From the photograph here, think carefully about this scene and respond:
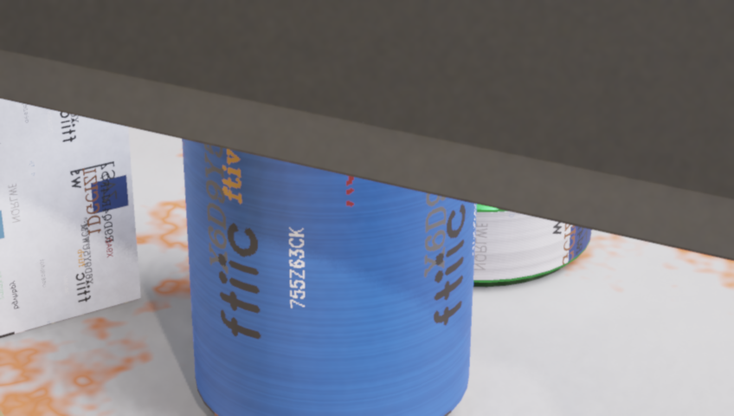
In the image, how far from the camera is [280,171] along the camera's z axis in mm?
353

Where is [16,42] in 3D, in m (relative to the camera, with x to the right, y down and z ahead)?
(-0.071, -0.034, 0.291)

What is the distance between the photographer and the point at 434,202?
36.6 centimetres

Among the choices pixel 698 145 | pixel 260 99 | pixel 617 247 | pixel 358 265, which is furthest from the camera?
pixel 617 247

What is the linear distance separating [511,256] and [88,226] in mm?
138

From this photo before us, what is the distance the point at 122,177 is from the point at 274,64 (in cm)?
19.8

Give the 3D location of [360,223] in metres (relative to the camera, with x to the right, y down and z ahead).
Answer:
(-0.002, 0.004, 0.358)

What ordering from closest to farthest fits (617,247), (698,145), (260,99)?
(698,145)
(260,99)
(617,247)

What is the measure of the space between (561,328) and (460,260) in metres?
0.085

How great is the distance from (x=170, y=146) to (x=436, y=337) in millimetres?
233

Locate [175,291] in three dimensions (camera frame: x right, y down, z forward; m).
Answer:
(-0.064, 0.028, 0.478)

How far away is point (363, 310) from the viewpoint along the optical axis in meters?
0.369

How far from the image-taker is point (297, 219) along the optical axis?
35.8 centimetres

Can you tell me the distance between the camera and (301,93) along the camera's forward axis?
26.2 centimetres

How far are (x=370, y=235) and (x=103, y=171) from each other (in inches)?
4.78

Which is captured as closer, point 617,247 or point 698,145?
point 698,145

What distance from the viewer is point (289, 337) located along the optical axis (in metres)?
0.373

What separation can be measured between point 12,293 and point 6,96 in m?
0.159

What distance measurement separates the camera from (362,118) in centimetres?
25.8

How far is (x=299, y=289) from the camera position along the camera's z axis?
366 mm

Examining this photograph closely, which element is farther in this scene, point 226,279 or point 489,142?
point 226,279

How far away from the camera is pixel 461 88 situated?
0.246 metres

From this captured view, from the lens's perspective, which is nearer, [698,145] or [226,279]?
[698,145]
